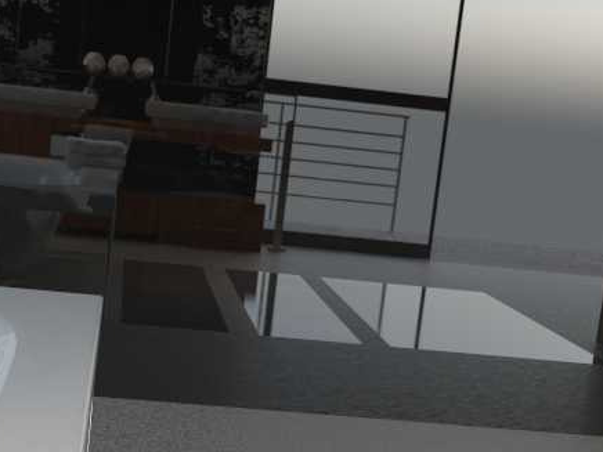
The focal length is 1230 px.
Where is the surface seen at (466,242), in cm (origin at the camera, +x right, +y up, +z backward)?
(50, -5, -373)

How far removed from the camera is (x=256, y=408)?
369 cm

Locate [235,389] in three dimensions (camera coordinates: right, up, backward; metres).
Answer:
(-0.20, -0.49, -3.68)

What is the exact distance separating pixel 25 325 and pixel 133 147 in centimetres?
158

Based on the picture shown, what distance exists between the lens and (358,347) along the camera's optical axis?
372cm

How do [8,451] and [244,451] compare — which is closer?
[8,451]

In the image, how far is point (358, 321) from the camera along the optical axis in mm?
3710

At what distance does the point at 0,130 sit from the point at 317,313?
1.07 m

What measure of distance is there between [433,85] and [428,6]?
8.9 inches

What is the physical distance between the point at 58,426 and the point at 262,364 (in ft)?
7.36

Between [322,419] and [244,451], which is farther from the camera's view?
[322,419]

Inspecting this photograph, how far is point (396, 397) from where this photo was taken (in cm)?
375

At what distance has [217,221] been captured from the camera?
362 centimetres

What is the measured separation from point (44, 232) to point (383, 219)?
100 centimetres

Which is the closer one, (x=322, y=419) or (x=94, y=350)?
(x=94, y=350)

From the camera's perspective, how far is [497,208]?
12.2 feet

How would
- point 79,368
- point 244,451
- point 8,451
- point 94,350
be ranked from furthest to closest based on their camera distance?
point 244,451, point 94,350, point 79,368, point 8,451

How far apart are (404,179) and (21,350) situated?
2.00 m

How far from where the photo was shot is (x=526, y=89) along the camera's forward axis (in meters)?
3.70

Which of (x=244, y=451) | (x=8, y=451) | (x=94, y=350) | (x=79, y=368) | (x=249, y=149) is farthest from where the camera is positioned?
(x=249, y=149)

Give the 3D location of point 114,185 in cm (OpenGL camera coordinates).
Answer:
(-54, 12, -356)

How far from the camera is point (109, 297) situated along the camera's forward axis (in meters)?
3.60

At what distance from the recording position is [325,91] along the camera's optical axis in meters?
3.62
